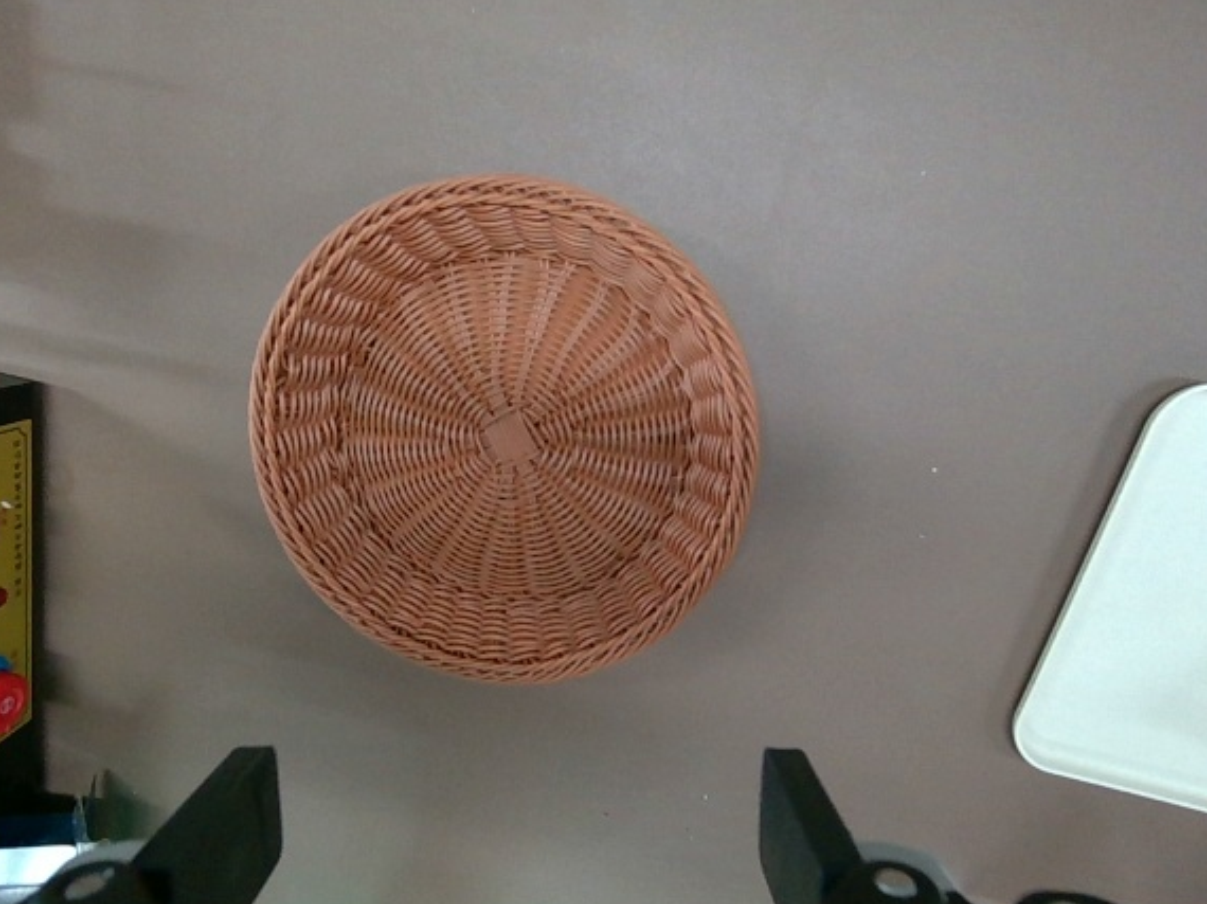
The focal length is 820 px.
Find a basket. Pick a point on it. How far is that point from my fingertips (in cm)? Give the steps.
Where the fingertips would meet: at (527, 761), depth ≈ 16.3 cm
Basket: at (505, 403), depth ≈ 50.0 cm
Forward = object depth − fingertip depth = 50.0 − 16.3 = 33.7 cm
Right of the fingertips ≈ -3.8 cm
Down from the fingertips ≈ -11.0 cm
Total distance = √(forward² + right² + down²) = √(33.7² + (-3.8)² + (-11.0)²) = 35.7 cm
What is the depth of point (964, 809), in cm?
56.5
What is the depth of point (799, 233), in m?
0.47
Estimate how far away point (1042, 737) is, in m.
0.54
